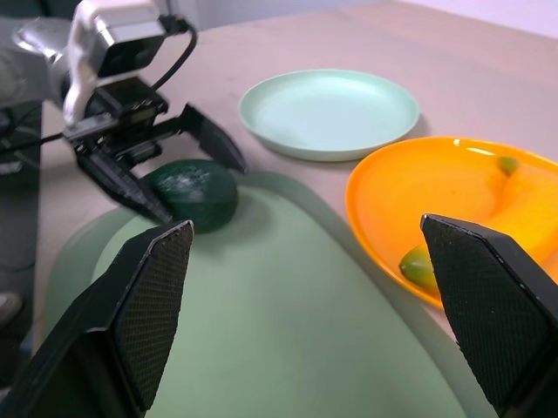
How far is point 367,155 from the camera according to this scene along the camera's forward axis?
30.9 centimetres

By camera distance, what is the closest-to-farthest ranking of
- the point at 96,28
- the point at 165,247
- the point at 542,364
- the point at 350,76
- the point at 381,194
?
1. the point at 542,364
2. the point at 165,247
3. the point at 96,28
4. the point at 381,194
5. the point at 350,76

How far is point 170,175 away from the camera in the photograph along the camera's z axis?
0.742 ft

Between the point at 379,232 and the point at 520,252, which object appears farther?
the point at 379,232

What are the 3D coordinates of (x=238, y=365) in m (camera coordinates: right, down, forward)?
(-0.019, 0.083, 0.181)

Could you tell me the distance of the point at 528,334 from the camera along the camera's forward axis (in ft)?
0.199

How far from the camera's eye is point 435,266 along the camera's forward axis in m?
0.095

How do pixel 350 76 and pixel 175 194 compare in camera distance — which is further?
pixel 350 76

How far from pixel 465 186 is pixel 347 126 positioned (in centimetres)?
13.5

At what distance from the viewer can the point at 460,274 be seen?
0.267 ft

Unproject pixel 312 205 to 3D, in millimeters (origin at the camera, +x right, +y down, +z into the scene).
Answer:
(29, -3, 267)

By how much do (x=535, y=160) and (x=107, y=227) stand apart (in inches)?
13.17

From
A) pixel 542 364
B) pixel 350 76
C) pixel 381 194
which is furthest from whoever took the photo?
pixel 350 76

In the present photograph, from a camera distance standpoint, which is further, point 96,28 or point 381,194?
point 381,194

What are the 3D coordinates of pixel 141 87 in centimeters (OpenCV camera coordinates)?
(-9.6, -8.8, 24.7)

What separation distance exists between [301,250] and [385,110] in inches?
8.89

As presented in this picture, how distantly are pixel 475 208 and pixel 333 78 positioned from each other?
0.862 ft

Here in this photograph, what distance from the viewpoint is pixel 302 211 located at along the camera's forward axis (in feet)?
0.860

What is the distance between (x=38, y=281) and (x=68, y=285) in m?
0.022

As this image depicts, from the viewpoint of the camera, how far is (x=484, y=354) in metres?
0.073

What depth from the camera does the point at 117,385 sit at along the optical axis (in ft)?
0.200

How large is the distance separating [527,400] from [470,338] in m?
0.017

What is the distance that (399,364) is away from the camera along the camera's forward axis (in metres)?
0.176
